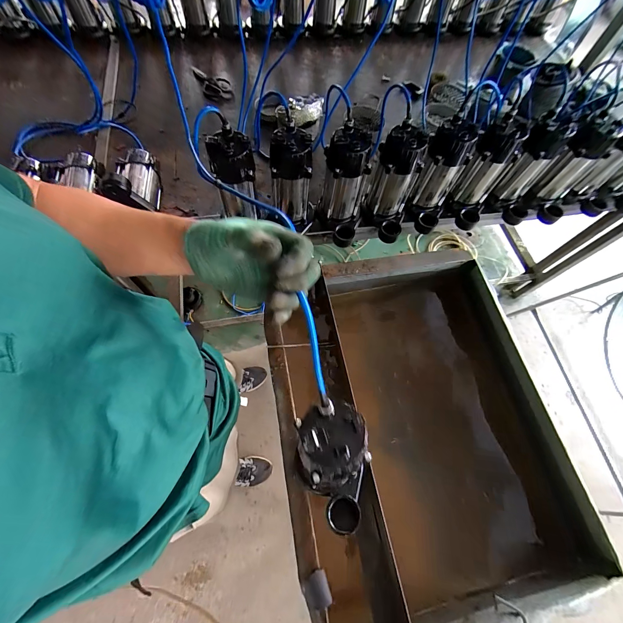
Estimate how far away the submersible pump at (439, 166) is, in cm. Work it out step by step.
Opposite edges: (471, 123), (416, 230)
Actual size ≈ 30.3 cm
Apparent size = √((471 − 416)² + (230 − 123)²) = 120 px
Focal length ≈ 290 px
Depth = focal length × actual size / apparent size = 290 × 30.3 / 120 = 73.2 cm
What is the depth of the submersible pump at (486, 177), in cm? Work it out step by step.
Opposite edges: (516, 117), (456, 224)
Actual size ≈ 31.9 cm
Apparent size = √((516 − 456)² + (224 − 117)²) = 123 px
Depth = focal length × actual size / apparent size = 290 × 31.9 / 123 = 75.2 cm
